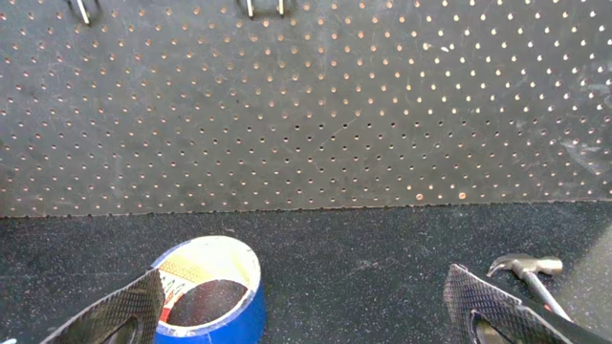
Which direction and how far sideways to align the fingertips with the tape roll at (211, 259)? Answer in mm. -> Left 87 mm.
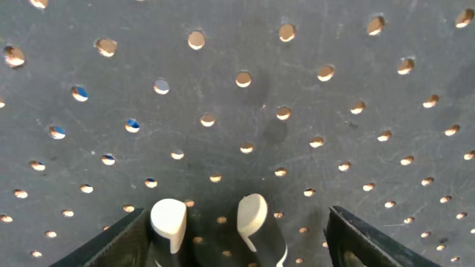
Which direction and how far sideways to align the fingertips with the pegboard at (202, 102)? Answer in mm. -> Left 11 mm.
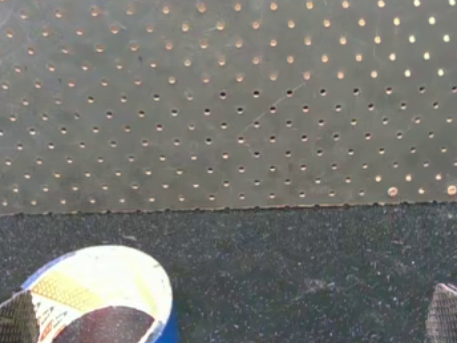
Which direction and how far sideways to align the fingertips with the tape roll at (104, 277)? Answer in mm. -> Left 87 mm.
